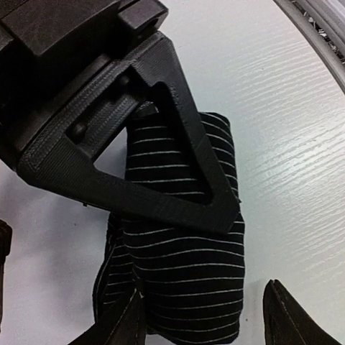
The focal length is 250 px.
| fingertip line-up move for the loose roll at x=187, y=277 (m; positive means right and up) | -0.007, +0.012 |
